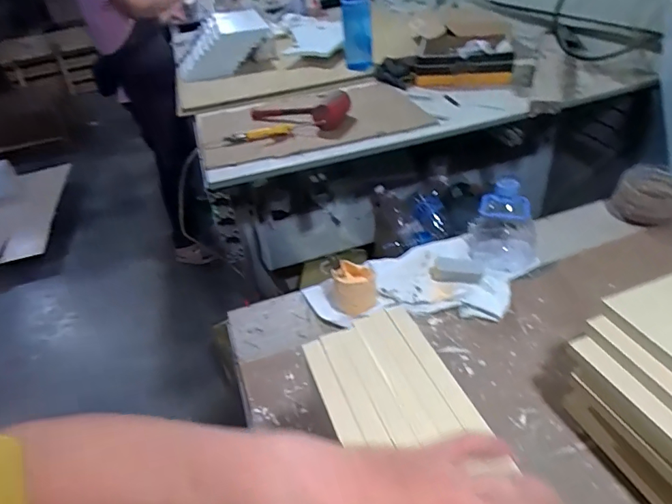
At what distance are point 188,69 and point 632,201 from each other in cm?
205.1

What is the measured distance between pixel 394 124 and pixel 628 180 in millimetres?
753

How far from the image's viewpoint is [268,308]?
27.78 inches

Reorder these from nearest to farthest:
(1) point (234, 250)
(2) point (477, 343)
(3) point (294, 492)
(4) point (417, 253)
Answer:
(3) point (294, 492) → (2) point (477, 343) → (4) point (417, 253) → (1) point (234, 250)

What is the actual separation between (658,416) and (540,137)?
160.1 cm

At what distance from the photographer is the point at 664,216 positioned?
0.761 metres

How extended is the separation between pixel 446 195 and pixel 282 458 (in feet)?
5.152

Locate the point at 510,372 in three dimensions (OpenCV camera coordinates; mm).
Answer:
(214, 148, 565)

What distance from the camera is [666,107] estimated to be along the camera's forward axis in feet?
4.218

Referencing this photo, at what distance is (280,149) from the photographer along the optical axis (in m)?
1.329

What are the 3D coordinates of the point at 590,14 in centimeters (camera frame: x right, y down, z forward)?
(81.2, -75.8, 146.3)

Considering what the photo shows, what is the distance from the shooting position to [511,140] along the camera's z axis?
1.370 meters

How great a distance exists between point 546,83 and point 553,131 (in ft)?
1.514

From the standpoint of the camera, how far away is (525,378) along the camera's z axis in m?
0.552

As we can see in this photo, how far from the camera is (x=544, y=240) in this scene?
0.796 m

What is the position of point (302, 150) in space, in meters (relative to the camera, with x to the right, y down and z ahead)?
(-0.094, -0.281, 1.272)

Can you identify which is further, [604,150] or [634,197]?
[604,150]

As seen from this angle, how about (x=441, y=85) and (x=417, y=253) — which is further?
(x=441, y=85)

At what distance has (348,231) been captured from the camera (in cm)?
177.2

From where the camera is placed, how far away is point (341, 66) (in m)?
1.882

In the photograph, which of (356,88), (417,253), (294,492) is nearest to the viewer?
(294,492)

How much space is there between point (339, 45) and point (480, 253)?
1.558m
